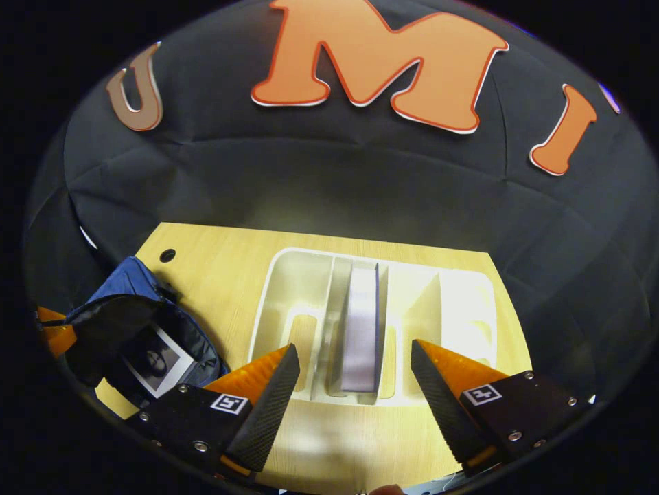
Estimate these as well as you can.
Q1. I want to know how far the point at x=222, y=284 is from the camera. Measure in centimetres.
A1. 45.5

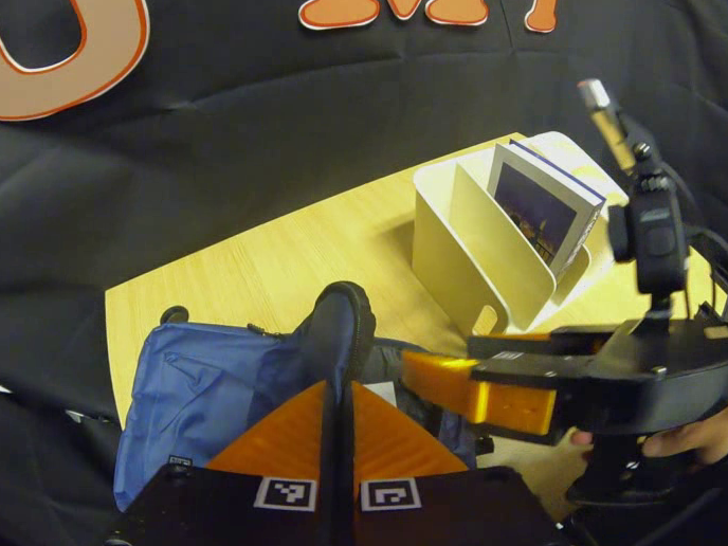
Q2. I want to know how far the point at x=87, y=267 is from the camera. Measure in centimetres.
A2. 47.2

